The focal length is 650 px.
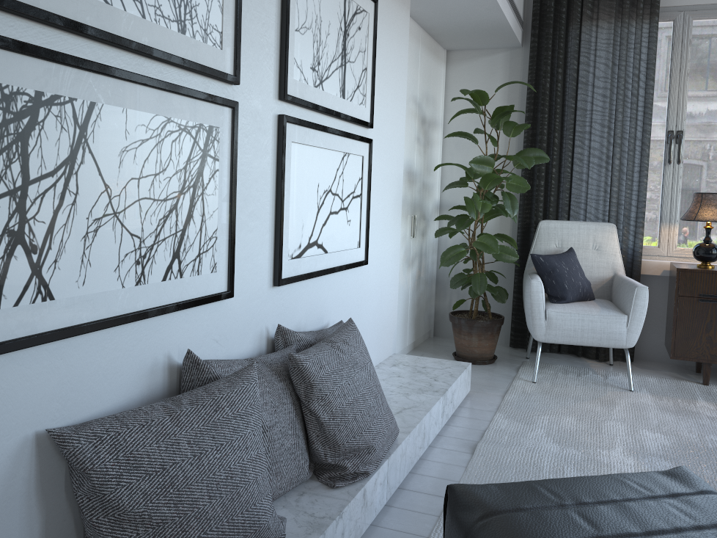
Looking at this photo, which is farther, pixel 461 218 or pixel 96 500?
pixel 461 218

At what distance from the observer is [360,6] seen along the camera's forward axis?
8.01 ft

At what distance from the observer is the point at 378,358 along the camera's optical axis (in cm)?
302

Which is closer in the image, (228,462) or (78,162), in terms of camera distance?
(78,162)

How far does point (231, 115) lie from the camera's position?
168cm

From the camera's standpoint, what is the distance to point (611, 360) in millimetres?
3760

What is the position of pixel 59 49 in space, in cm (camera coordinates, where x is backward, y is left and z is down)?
(-117, 54, -40)

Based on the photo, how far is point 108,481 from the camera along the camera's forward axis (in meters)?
1.21

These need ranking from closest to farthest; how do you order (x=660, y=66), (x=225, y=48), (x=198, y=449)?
(x=198, y=449)
(x=225, y=48)
(x=660, y=66)

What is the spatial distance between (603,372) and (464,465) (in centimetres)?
163

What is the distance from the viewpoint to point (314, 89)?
2.12 m

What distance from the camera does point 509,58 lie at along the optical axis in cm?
405

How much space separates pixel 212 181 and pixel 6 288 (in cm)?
63

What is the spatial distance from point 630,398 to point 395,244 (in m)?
1.34

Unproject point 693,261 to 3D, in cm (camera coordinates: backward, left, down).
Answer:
(-379, -196, -4)

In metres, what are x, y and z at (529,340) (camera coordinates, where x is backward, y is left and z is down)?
(-3.83, -1.00, 0.42)

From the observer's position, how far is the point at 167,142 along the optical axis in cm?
145

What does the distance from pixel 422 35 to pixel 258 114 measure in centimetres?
214

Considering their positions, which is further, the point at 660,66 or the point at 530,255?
the point at 660,66

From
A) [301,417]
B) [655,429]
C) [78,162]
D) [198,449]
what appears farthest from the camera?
[655,429]

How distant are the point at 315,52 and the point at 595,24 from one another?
7.74ft

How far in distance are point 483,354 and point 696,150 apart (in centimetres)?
173

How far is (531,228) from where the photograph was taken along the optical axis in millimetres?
4007
